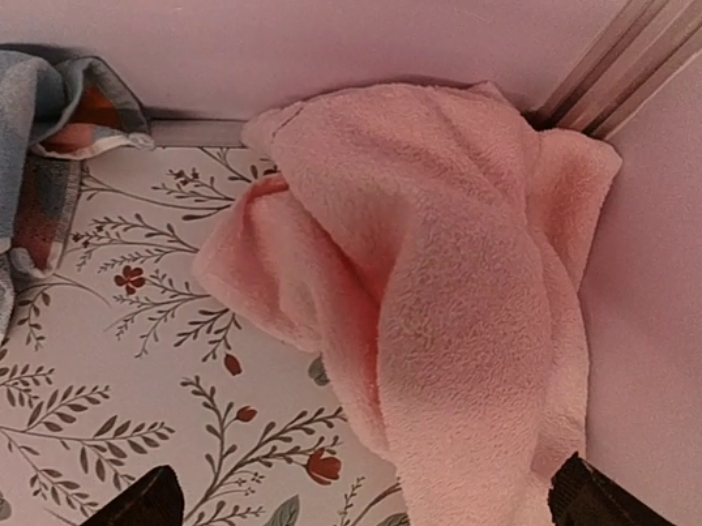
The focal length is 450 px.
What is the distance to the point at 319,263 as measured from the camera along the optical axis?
0.17 metres

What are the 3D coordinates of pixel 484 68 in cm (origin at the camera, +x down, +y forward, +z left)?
(-10.5, 21.7, -7.1)

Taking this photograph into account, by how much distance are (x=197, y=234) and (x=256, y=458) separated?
110mm

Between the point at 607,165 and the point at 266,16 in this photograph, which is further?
the point at 607,165

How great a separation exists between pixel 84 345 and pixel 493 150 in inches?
8.32

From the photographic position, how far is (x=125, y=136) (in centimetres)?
19.8

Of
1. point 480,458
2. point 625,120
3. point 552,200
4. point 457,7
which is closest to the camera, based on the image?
point 480,458

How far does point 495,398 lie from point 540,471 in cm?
7.5

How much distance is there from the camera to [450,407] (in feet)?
0.52

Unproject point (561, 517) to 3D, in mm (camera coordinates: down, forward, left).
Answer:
(60, 85, -50)

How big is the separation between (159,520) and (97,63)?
215 mm

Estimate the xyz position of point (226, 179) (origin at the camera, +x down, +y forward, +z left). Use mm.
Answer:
(-44, 224, 65)

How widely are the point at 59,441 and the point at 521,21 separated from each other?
0.30 metres

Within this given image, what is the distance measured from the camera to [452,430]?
0.16 m

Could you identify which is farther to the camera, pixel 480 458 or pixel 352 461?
pixel 352 461

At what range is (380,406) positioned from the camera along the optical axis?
17.6cm

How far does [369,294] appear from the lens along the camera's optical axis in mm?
181

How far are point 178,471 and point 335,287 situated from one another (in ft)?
0.36

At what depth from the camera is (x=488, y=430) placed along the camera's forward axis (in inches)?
6.24

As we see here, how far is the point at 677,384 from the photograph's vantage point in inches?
6.49

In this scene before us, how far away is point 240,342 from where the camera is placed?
0.20 metres

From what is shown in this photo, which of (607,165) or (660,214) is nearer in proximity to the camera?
(660,214)

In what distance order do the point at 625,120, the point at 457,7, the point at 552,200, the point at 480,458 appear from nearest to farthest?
the point at 480,458, the point at 457,7, the point at 625,120, the point at 552,200
